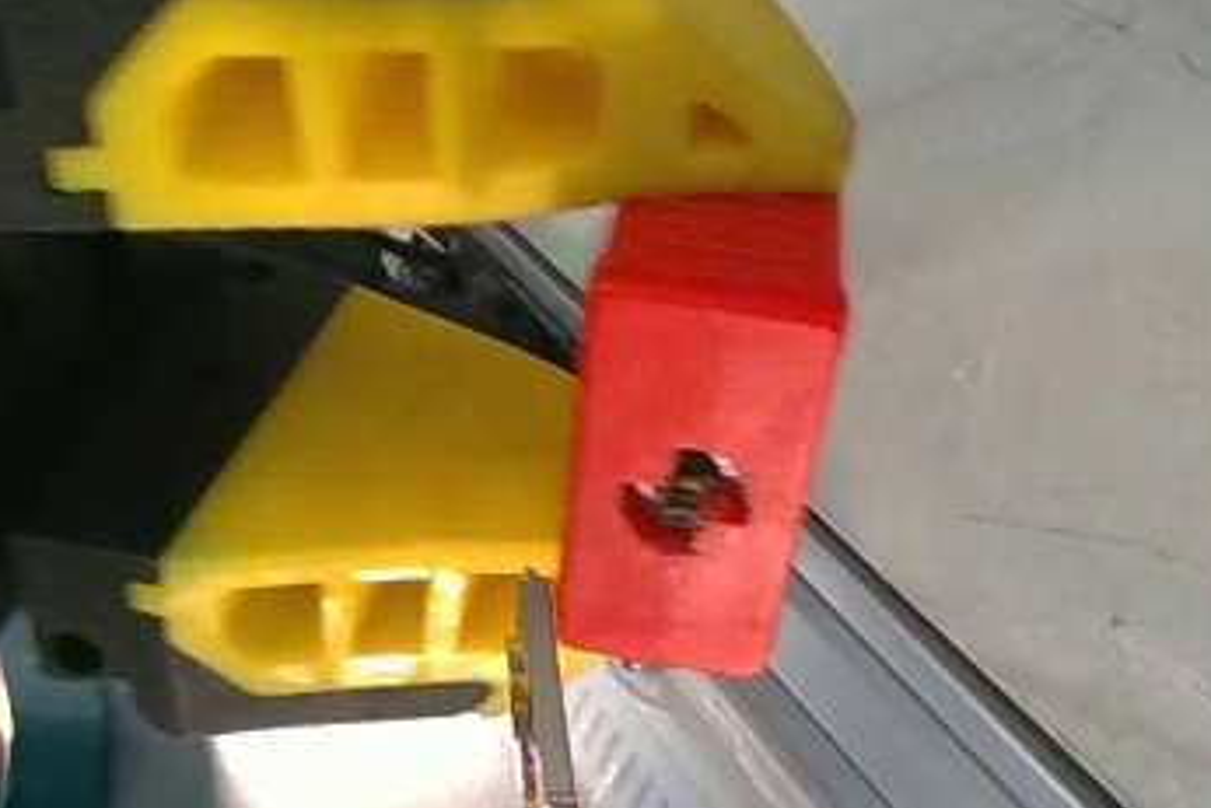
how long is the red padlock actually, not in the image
4.2 centimetres
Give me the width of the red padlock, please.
1.9 centimetres
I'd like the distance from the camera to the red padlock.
10.5 centimetres
